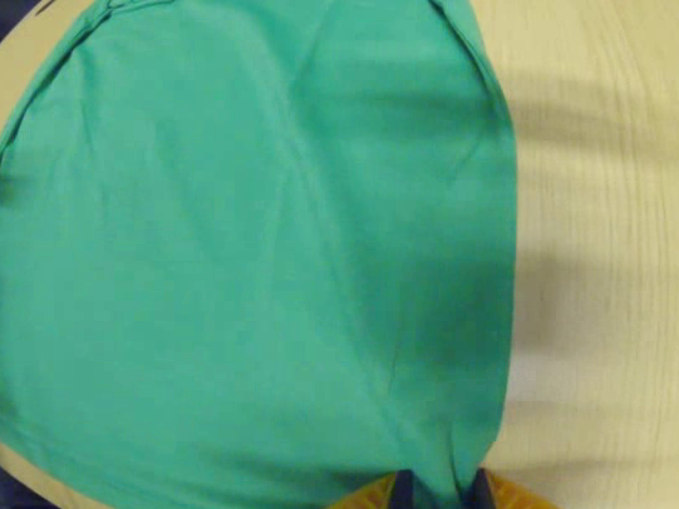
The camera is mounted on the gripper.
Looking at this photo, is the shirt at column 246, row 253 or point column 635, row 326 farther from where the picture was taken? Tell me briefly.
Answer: The shirt at column 246, row 253 is the farther one.
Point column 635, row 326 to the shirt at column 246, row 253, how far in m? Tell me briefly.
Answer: I get 0.143 m.
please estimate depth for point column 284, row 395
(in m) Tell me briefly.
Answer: I'd say 0.135 m.
